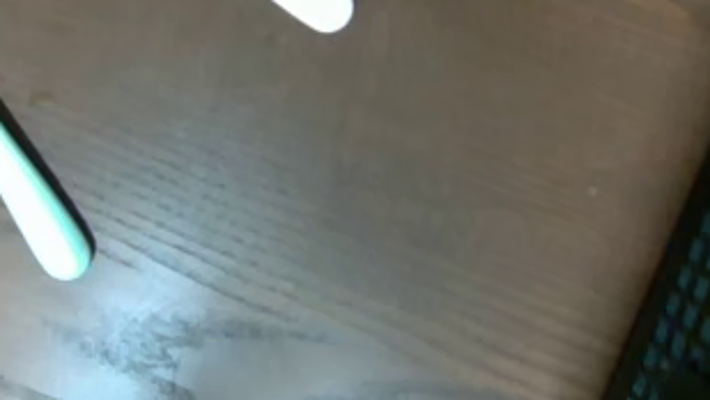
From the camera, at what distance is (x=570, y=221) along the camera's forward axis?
13.35 inches

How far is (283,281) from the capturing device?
333mm

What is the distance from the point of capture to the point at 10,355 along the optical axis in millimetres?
329

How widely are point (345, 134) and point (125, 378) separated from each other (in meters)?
0.147

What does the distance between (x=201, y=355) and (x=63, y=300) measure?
6.6 cm

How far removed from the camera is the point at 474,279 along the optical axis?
34.0 cm

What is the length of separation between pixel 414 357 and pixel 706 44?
0.614 ft

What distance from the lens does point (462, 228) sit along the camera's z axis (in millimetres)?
335

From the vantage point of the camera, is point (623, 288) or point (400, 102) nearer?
point (400, 102)

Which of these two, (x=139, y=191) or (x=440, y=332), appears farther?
(x=440, y=332)

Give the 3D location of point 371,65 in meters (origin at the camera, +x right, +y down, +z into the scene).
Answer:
(0.006, -0.058, 0.318)

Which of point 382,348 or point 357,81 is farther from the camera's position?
point 382,348

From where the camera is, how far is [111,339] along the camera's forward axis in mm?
332

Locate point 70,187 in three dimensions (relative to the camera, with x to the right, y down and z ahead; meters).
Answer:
(-0.124, -0.006, 0.317)

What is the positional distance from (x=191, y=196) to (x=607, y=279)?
18.8 centimetres

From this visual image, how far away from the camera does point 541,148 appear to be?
33.1 centimetres

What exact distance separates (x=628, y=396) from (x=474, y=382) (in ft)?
0.213

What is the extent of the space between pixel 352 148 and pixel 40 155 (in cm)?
13.5

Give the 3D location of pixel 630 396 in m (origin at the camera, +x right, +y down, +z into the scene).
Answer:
(0.117, 0.083, 0.335)

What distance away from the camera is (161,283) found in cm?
32.9

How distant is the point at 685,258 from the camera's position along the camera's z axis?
32.7 centimetres
